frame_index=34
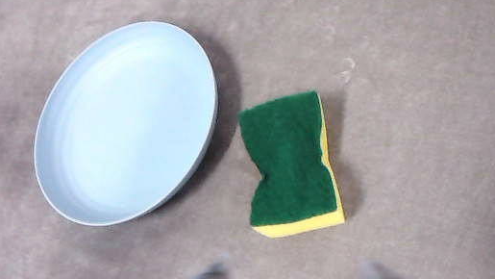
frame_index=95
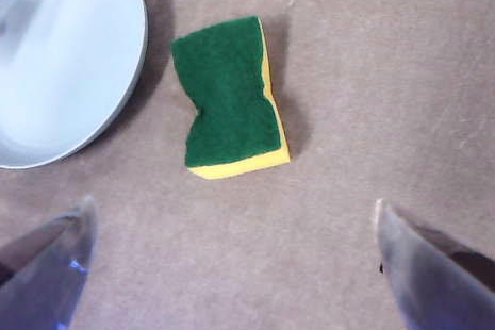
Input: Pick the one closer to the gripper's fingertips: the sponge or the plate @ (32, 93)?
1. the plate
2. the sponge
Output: 2
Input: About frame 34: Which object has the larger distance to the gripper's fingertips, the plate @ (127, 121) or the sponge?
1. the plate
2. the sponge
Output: 1
